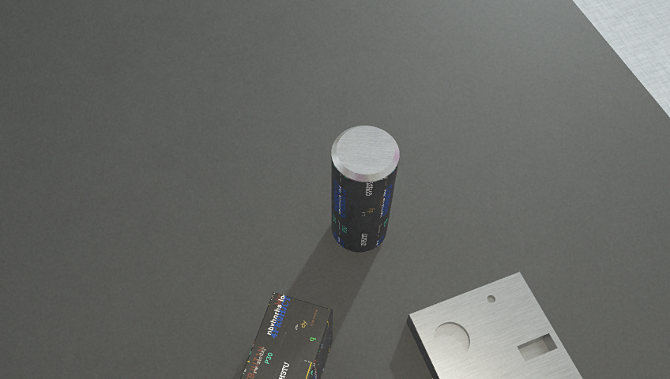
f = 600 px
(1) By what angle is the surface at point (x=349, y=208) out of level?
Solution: 90°
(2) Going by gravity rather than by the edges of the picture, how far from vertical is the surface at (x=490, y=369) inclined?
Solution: 90°
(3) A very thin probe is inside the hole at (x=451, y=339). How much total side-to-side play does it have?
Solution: 0.030 metres
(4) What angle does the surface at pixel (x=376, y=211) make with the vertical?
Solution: 0°
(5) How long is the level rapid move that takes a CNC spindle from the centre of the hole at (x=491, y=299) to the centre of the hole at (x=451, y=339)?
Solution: 0.052 metres
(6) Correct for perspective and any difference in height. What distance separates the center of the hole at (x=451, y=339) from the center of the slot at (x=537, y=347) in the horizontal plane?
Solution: 0.071 metres
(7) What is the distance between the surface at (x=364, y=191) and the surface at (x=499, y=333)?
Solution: 0.171 metres
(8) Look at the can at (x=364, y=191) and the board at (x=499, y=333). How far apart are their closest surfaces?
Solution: 0.073 metres
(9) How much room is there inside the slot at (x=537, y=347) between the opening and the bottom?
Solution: 0.018 metres
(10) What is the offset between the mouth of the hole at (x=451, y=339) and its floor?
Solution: 0.005 metres
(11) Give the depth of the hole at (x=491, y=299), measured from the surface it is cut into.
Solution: 0.005 metres
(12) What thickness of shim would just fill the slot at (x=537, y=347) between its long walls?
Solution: 0.014 metres
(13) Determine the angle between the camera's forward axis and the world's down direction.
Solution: 31°
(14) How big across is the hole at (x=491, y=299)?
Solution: 0.007 metres
